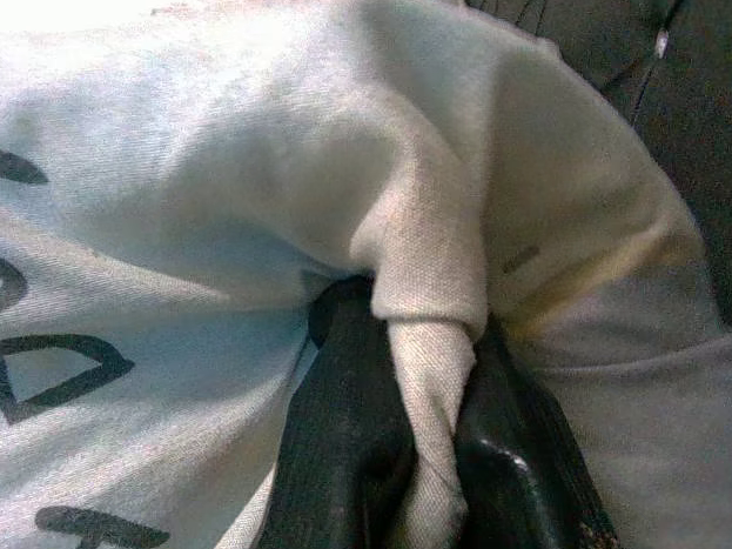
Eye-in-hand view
How far into the scene is point (x=18, y=390), counting from the camera?

around 3.1 inches

Tell me the distance from the viewpoint to point (x=146, y=84).

around 2.7 inches

How far is point (x=182, y=292) from point (x=146, y=84)?

around 1.3 inches

please estimate depth for point (x=182, y=292)

around 3.1 inches

How far back from point (x=591, y=385) is point (x=598, y=68) along the optical axis?

around 11.5 inches

What's the depth to point (x=357, y=91)?

around 2.5 inches

Work out how far point (x=598, y=68) is from point (x=655, y=322).

around 14.5 inches

